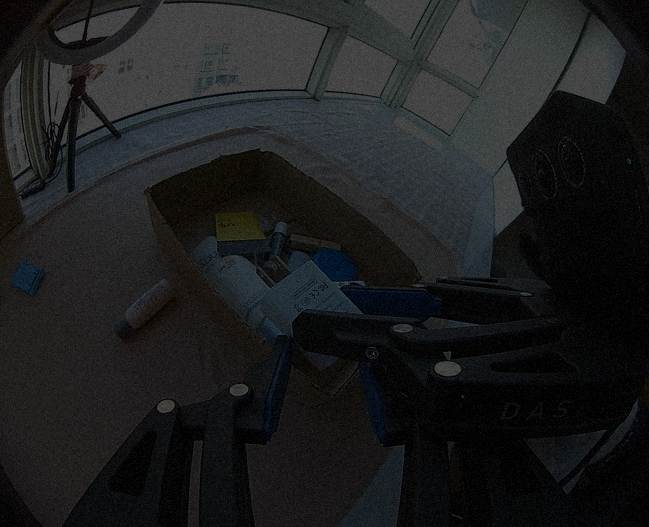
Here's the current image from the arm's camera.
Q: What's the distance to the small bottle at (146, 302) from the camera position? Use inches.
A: 7.0 inches
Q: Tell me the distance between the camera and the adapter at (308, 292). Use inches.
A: 4.8 inches
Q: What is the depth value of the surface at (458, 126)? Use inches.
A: 42.8 inches
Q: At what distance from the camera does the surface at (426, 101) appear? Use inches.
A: 44.9 inches
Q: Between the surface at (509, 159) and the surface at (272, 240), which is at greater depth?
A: The surface at (272, 240)
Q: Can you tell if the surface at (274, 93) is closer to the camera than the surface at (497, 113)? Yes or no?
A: Yes
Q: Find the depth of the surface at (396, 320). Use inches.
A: 3.4 inches
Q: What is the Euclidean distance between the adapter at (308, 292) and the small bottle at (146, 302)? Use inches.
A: 6.3 inches
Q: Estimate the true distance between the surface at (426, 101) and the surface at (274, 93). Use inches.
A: 40.1 inches
